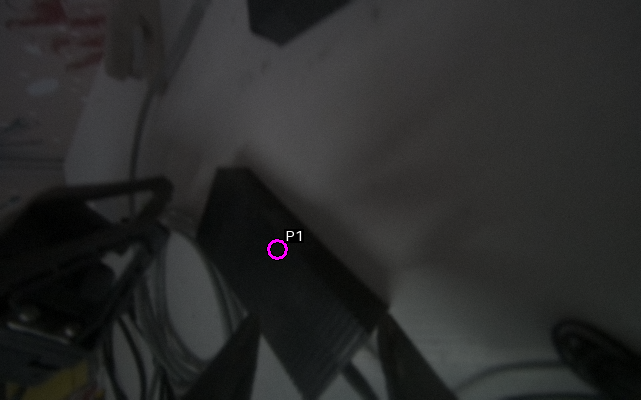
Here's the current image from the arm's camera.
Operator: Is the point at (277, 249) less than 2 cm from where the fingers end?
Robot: No.
